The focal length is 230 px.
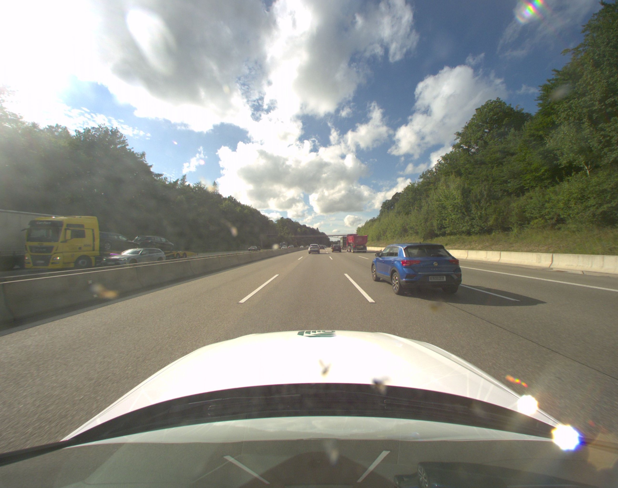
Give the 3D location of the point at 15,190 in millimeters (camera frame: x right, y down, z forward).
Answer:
(-35174, -6065, 27304)

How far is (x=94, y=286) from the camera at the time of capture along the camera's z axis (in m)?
6.75

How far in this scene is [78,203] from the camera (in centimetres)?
3921

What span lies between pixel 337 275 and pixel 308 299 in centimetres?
481

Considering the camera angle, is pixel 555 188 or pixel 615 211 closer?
pixel 615 211

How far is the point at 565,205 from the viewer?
56.8 ft

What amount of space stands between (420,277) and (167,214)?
78.0 metres

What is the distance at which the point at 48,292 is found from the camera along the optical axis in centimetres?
563

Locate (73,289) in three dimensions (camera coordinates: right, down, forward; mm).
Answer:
(-6424, 1230, 6187)

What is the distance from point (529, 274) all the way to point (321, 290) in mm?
9947

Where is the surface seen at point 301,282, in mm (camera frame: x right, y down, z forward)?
(-469, 1611, 9482)

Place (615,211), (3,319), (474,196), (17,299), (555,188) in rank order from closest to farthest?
(3,319)
(17,299)
(615,211)
(555,188)
(474,196)

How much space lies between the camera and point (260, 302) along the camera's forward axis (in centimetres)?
622

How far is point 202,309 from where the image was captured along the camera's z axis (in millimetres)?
5588

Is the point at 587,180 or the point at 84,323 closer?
the point at 84,323

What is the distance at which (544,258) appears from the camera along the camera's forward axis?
1298 cm

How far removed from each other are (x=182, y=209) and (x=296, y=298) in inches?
2503

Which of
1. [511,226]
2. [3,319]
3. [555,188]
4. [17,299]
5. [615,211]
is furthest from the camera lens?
[511,226]

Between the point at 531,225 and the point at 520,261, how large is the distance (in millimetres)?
8706

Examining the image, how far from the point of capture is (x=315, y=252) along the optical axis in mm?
38026

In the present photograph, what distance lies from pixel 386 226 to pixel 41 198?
230 feet

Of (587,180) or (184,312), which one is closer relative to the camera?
(184,312)

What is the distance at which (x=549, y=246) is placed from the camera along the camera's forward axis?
56.1 feet
